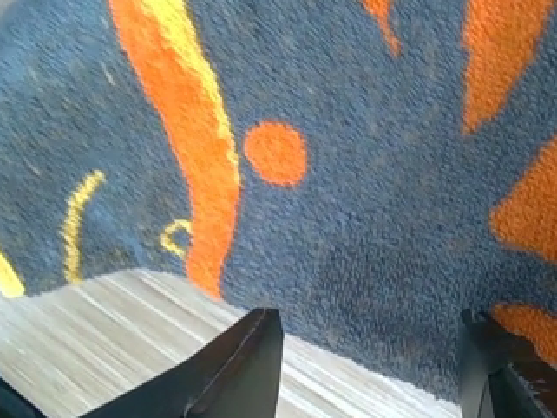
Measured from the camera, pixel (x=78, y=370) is three hundred twenty-two millimetres away.
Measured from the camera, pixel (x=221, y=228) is one hundred eighty-three millimetres away.
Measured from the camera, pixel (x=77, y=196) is one hundred ninety-three millimetres away.
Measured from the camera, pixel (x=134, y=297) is two hundred sixty-seven millimetres away.
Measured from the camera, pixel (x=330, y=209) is one hundred sixty millimetres away.
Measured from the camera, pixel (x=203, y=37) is one hundred sixty-two millimetres away.
